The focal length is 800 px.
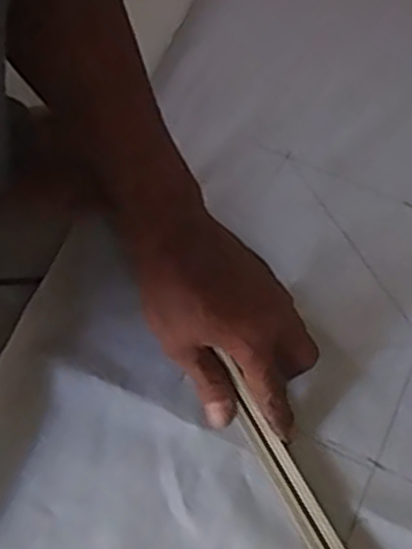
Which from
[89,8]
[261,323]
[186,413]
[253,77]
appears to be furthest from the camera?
[253,77]

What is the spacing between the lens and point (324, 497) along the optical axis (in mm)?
531

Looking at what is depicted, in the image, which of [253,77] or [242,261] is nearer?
[242,261]

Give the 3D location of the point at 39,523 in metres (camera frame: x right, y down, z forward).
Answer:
(-0.109, 0.162, 0.538)

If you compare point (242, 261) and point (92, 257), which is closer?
point (242, 261)

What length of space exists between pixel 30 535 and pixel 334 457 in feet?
0.673

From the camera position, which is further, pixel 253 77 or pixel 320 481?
pixel 253 77

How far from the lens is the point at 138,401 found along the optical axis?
1.824 ft

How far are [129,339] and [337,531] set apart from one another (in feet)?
0.614

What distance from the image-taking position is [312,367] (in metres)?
0.530

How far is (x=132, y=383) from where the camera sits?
0.560 m

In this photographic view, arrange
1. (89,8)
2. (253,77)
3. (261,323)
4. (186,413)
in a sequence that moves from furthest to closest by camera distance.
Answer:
(253,77) → (186,413) → (261,323) → (89,8)

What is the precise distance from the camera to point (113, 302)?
57.4 cm

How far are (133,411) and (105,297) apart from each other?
83 millimetres

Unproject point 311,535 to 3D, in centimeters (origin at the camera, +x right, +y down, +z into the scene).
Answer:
(6.7, 16.6, 52.2)

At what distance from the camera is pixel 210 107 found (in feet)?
2.045

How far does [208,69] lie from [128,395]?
0.264 metres

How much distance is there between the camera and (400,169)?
602mm

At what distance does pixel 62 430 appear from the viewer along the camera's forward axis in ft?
1.814

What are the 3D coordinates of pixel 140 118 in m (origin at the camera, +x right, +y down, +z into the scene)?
(-0.038, -0.092, 0.464)

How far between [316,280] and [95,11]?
256 millimetres

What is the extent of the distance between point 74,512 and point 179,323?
0.509ft

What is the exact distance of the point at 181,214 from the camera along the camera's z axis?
487 millimetres
